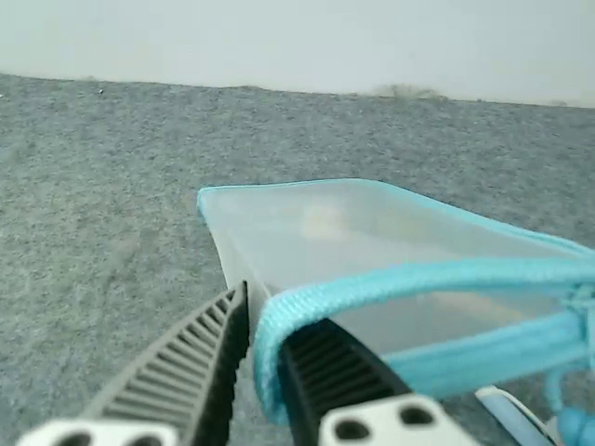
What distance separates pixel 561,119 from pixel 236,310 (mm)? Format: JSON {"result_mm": 368}
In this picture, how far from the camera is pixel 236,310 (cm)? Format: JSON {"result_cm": 11.6}
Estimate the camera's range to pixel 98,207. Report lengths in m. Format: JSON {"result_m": 0.288}
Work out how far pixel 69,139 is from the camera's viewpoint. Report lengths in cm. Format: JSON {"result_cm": 34.5}
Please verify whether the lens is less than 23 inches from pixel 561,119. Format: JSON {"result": true}
